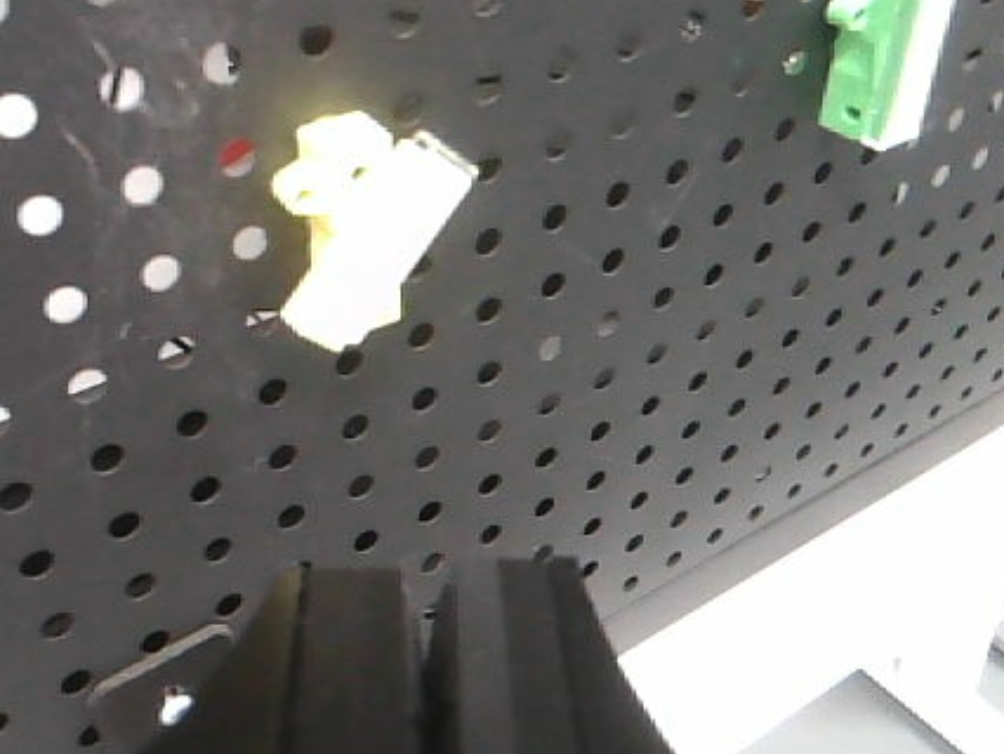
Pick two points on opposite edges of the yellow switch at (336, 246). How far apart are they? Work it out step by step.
True size ≈ 3.6 cm
Opposite edges: (293, 328), (394, 139)
Apparent size = √((394 − 293)² + (328 − 139)²) = 214 px
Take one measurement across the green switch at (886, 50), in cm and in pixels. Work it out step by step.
True size ≈ 2.0 cm
Opposite edges: (838, 37), (936, 64)
Apparent size = √((936 − 838)² + (64 − 37)²) = 102 px
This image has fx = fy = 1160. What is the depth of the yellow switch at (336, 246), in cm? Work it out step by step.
Depth = focal length × true size ÷ apparent size = 1160 × 3.6 ÷ 214 = 19.5 cm
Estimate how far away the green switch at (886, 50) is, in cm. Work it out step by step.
Depth = focal length × true size ÷ apparent size = 1160 × 2.0 ÷ 102 = 22.7 cm
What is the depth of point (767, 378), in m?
0.301
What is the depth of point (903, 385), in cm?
34.6
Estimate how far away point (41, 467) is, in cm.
19.4
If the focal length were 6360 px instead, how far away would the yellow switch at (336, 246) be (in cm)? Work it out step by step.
Depth = focal length × true size ÷ apparent size = 6360 × 3.6 ÷ 214 = 107.0 cm
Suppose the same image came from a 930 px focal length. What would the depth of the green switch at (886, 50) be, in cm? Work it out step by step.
Depth = focal length × true size ÷ apparent size = 930 × 2.0 ÷ 102 = 18.2 cm
